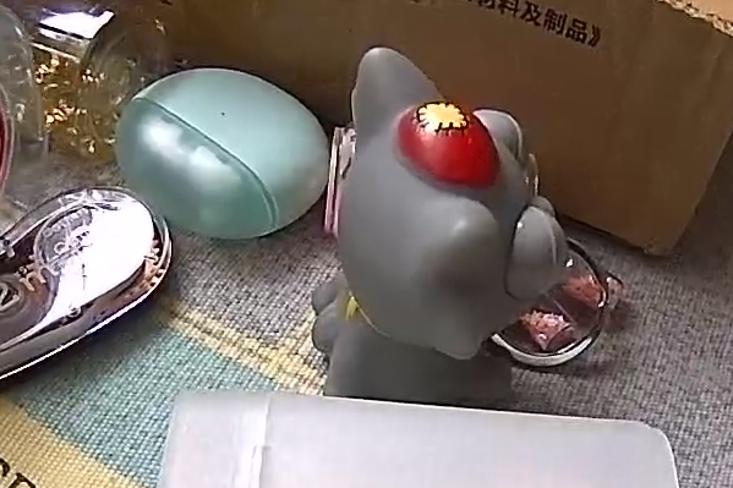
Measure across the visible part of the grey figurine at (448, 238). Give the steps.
Real span ~ 4.4 cm
Edges: (337, 217), (566, 261)
Span in the image = sqrt((566 - 337)**2 + (261 - 217)**2) = 233 px
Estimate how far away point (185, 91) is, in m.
0.23
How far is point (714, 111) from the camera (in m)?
0.20
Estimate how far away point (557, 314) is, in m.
0.22
